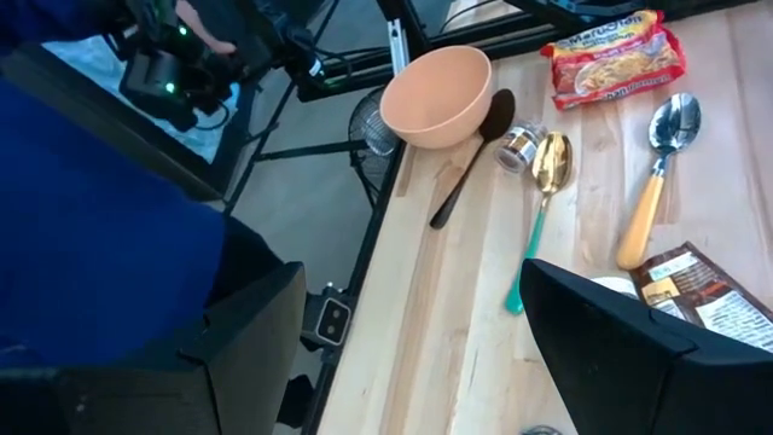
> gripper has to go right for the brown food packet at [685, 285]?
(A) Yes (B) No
A
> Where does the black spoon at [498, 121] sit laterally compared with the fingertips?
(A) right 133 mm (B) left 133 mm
A
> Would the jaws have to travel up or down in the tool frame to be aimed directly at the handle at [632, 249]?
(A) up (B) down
B
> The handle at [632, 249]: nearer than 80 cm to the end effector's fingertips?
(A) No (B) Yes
B
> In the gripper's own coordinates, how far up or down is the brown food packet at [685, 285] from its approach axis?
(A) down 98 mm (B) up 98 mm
A
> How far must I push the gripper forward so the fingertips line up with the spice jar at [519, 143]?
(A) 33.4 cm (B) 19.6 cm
A
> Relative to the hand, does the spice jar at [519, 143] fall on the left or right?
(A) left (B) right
B
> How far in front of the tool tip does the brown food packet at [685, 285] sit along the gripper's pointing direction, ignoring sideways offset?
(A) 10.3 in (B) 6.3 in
B
